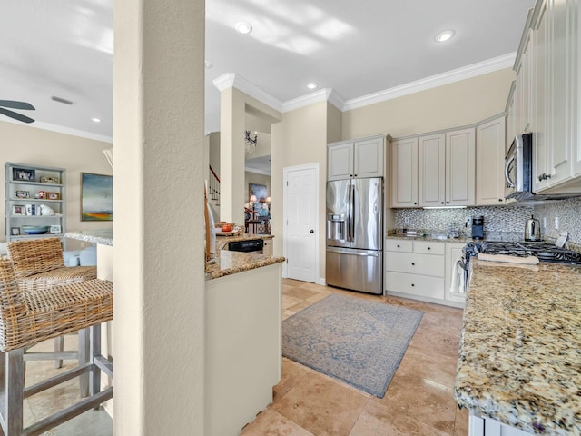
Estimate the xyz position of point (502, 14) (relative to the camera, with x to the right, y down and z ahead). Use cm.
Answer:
(214, -205, 255)

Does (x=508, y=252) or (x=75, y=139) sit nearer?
(x=508, y=252)

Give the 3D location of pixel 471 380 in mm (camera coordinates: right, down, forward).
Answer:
(307, 275, 429)

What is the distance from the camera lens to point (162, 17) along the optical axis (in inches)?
35.1

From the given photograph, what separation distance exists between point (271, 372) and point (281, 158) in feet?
12.6

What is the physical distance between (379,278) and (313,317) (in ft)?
4.26

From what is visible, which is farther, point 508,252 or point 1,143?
point 1,143

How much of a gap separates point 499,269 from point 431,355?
3.84ft

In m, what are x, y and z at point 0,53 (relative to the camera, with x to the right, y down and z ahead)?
(-3.56, -2.02, 3.10)

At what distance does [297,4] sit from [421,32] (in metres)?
1.43

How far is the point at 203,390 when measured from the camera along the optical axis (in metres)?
1.09

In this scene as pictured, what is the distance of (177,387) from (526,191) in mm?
2140

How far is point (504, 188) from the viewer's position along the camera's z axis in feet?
9.87

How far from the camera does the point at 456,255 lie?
3193mm

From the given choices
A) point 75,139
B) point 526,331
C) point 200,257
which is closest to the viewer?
point 526,331

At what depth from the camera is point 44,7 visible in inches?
96.4

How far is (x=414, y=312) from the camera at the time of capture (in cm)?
305

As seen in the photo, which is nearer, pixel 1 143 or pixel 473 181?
pixel 473 181

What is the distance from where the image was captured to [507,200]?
2766 millimetres

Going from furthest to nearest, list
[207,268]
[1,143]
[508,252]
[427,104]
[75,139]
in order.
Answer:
[75,139]
[1,143]
[427,104]
[508,252]
[207,268]

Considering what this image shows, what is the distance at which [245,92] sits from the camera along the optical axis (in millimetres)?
3918

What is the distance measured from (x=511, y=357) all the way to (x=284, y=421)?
140 centimetres

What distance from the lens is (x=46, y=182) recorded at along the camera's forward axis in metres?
5.36
